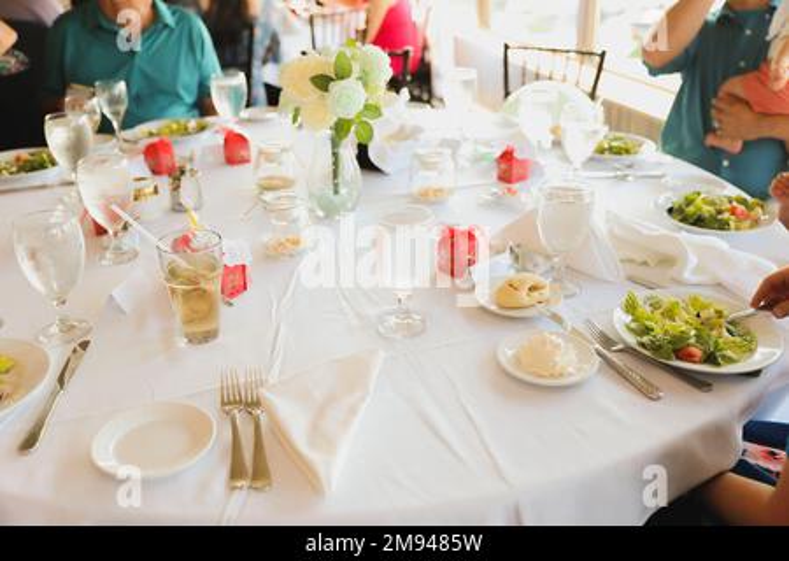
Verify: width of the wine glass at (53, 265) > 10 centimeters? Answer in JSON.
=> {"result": false}
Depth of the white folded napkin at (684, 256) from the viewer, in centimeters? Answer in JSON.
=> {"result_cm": 158.5}
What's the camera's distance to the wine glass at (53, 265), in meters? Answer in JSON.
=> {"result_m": 1.469}
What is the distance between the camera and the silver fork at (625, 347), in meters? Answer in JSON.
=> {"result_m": 1.415}
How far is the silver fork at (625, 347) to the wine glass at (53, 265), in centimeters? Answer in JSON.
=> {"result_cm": 78.3}
